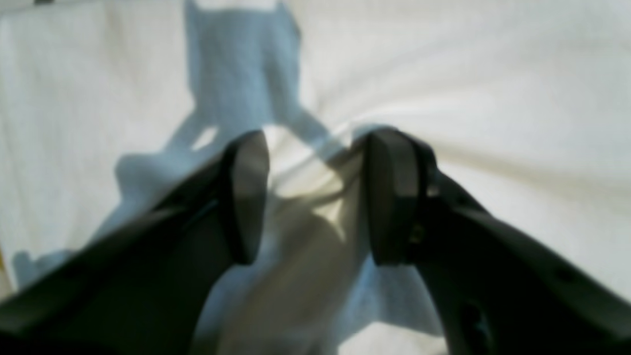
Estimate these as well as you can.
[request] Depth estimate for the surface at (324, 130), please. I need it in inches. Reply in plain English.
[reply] In this image, the depth of the surface at (324, 130) is roughly 4.7 inches.
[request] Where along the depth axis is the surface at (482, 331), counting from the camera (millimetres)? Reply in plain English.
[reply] The surface at (482, 331) appears at a camera distance of 69 millimetres.
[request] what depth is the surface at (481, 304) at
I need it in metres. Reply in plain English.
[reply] In this image, the depth of the surface at (481, 304) is roughly 0.069 metres.
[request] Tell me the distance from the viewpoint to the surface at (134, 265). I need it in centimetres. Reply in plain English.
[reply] From the lens, the surface at (134, 265) is about 6.2 centimetres away.
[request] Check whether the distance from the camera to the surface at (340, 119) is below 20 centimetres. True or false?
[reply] true
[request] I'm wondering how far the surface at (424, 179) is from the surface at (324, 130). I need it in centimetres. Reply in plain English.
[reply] From the surface at (324, 130) to the surface at (424, 179) it is 5.0 centimetres.
